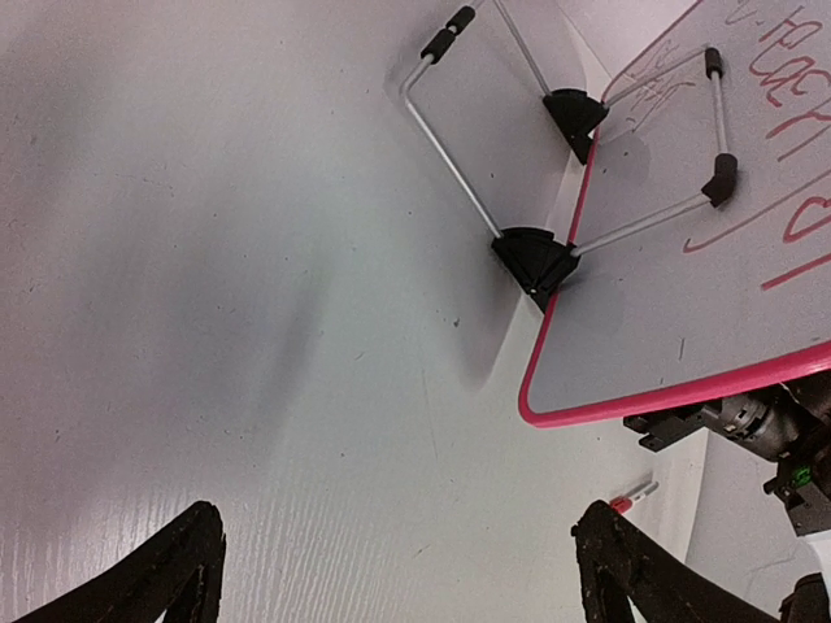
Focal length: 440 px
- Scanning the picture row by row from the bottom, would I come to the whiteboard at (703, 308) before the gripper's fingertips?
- No.
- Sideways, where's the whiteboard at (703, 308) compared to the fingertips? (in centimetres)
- Just about 11.8 cm to the right.
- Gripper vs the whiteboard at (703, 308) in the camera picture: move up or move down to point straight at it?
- Up in the wrist-cam view.
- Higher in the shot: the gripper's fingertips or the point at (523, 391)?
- In the shot, the point at (523, 391) appears higher than the gripper's fingertips.
